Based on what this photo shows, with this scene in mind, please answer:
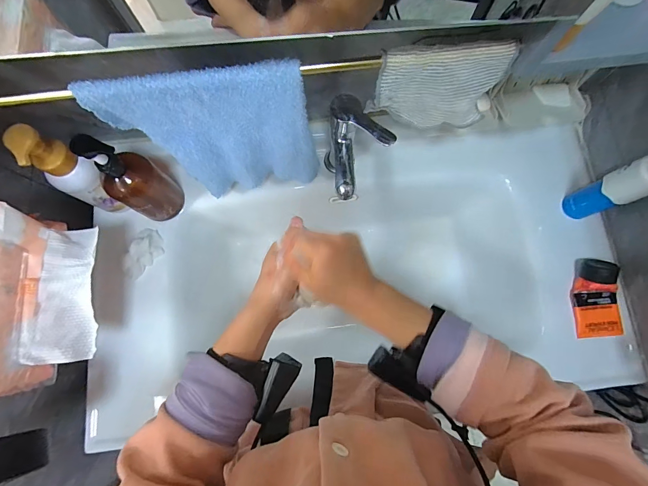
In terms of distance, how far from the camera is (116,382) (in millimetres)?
533

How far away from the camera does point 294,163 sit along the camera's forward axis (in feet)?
1.583

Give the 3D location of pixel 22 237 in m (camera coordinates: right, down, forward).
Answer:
(-0.361, -0.006, 0.393)

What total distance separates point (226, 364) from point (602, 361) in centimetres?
59.2

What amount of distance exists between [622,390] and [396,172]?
56.0 centimetres

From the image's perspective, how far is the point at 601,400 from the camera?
617 millimetres

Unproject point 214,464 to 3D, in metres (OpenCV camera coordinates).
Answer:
(-0.102, 0.206, 0.305)

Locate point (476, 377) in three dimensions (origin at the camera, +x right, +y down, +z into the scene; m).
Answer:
(0.142, 0.125, 0.305)

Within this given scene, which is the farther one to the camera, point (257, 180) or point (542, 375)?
point (257, 180)

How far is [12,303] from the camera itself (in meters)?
0.373

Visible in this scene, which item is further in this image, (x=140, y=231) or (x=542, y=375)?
(x=140, y=231)

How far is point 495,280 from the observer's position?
645 millimetres

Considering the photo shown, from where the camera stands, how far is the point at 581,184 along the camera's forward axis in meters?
0.607

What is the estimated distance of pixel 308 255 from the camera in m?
0.335

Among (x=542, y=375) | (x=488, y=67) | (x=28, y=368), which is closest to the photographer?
(x=542, y=375)

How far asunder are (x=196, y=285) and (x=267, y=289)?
307mm

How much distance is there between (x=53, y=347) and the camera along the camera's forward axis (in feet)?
1.297

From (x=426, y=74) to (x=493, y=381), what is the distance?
0.993ft

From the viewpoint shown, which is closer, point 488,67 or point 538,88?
point 488,67

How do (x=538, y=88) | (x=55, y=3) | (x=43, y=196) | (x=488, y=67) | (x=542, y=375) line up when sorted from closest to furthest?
1. (x=542, y=375)
2. (x=488, y=67)
3. (x=538, y=88)
4. (x=43, y=196)
5. (x=55, y=3)

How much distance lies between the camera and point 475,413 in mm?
305

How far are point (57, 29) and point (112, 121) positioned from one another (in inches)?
10.04

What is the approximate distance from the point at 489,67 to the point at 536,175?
0.352m
